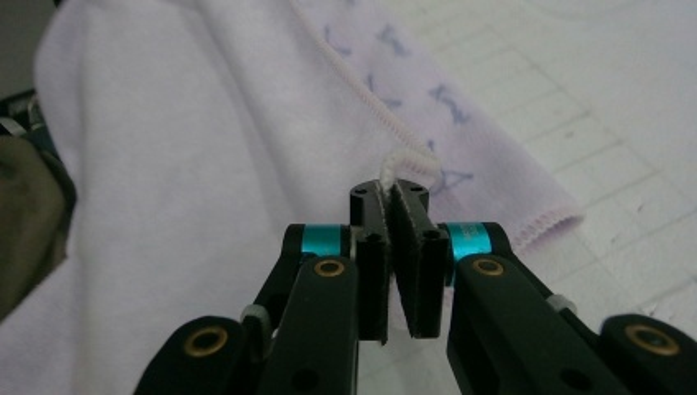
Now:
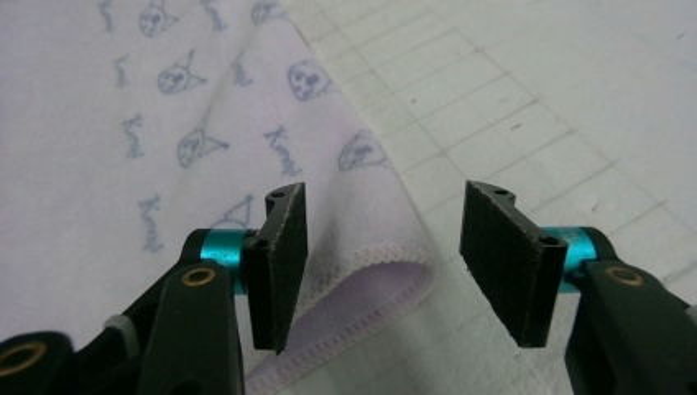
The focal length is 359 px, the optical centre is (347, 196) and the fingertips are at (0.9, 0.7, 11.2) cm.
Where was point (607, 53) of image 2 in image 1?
[652, 75]
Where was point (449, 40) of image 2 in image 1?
[508, 56]
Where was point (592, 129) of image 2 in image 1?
[639, 141]
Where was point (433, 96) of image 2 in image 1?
[494, 103]
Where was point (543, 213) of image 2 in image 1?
[594, 210]
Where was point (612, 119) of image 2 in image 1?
[657, 133]
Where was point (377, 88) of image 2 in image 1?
[452, 92]
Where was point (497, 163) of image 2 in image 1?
[552, 165]
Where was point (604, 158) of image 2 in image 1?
[649, 167]
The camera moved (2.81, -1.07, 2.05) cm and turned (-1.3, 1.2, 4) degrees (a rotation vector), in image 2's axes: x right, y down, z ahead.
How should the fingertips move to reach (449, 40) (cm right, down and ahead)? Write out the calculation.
Match in image 1: (508, 56)
Lens distortion: small
Without the rotation = (508, 56) rotated by (1.3, -1.2, -4) degrees = (490, 37)
Shift in x = 490 - 449 = 41 px
Pixels from centre = 490 - 347 = 143 px
Depth = (focal length · move right - pixels from centre · move ahead) / shift = (359 · 2.81 - 143 · 2.05) / 41 = (1008.79 - 293.15) / 41 = 715.64 / 41 = 17.5 cm
Right of the camera = (x - centre x) · depth / focal length = (449 - 347) · 17.5 / 359 = 5.0 cm
Down from the camera = (y - centre y) · depth / focal length = (40 - 196) · 17.5 / 359 = -7.6 cm
Offset = (right, down, depth) - fingertips = (5.0, -7.6, 17.5) - (0.9, 0.7, 11.2) = (4.1, -8.3, 6.3) cm
Would the fingertips close on that exact spot? no
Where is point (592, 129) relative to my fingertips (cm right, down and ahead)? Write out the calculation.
Match in image 1: (639, 141)
Lens distortion: small
Without the rotation = (639, 141) rotated by (1.3, -1.2, -4) degrees = (623, 114)
Shift in x = 623 - 592 = 31 px
Pixels from centre = 623 - 347 = 276 px
Depth = (focal length · move right - pixels from centre · move ahead) / shift = (359 · 2.81 - 276 · 2.05) / 31 = (1008.79 - 565.8) / 31 = 442.99 / 31 = 14.3 cm
Right of the camera = (x - centre x) · depth / focal length = (592 - 347) · 14.3 / 359 = 9.8 cm
Down from the camera = (y - centre y) · depth / focal length = (129 - 196) · 14.3 / 359 = -2.7 cm
Offset = (right, down, depth) - fingertips = (9.8, -2.7, 14.3) - (0.9, 0.7, 11.2) = (8.9, -3.4, 3.1) cm
Would the fingertips close on that exact spot? no
